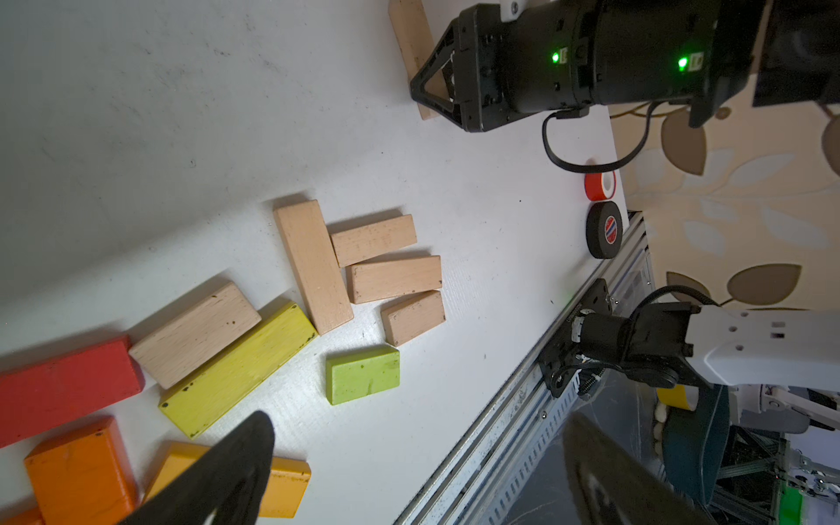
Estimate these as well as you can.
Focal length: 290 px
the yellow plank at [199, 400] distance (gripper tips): 0.155 meters.
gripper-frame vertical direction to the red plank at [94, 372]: Down.
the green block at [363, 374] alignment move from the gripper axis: Left: 0.044 meters / down: 0.092 meters.
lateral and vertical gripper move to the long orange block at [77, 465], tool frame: Left: 0.171 meters / down: 0.063 meters.
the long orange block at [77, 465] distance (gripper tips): 0.184 meters.
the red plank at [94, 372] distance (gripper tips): 0.173 meters.
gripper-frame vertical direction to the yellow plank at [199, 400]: Down.
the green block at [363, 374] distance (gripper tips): 0.148 meters.
